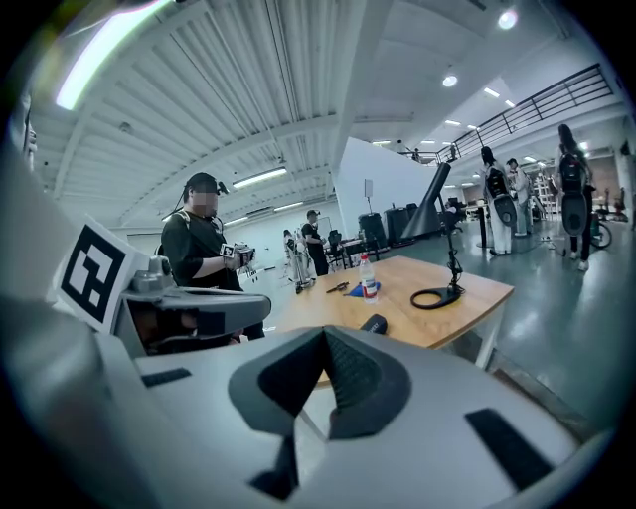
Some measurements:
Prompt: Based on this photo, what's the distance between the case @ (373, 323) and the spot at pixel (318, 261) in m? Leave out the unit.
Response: 2.50

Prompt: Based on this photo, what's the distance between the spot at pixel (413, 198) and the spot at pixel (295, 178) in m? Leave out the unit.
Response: 3.54

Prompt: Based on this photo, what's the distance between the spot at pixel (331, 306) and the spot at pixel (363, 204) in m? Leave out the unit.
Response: 3.56

